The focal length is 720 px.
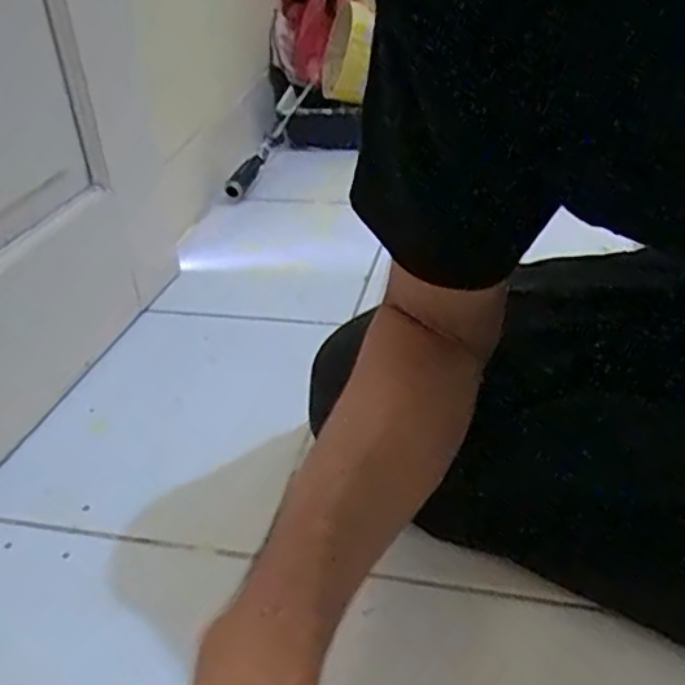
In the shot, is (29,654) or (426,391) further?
(29,654)

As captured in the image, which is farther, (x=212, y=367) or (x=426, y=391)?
(x=212, y=367)

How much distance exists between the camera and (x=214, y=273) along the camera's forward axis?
85.5cm

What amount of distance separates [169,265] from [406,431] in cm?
52.6

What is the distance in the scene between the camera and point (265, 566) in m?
0.310

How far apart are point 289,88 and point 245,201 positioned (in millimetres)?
297

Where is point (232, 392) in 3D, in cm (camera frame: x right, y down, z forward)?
(-10.0, 4.5, 65.9)

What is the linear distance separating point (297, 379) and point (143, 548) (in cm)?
20.9

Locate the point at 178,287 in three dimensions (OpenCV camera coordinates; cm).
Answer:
(-18.8, -6.3, 82.8)

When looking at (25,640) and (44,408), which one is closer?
(25,640)

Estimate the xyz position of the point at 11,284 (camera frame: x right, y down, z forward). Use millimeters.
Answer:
(-265, -46, 579)

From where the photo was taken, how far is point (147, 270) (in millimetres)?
785

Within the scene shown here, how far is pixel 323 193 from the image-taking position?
3.408ft

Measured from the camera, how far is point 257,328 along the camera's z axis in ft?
2.428

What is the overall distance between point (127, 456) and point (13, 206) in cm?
22.4

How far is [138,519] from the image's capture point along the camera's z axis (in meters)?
0.553

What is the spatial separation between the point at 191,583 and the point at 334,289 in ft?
1.272

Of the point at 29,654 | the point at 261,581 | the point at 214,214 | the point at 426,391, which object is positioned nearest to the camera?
the point at 261,581

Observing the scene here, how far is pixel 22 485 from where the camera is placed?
58.0cm

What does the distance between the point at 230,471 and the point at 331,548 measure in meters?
0.285

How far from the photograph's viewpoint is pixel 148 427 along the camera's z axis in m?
0.633

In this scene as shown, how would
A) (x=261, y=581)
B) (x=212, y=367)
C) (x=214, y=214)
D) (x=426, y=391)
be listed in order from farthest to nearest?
(x=214, y=214), (x=212, y=367), (x=426, y=391), (x=261, y=581)

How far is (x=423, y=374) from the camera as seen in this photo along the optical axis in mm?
400
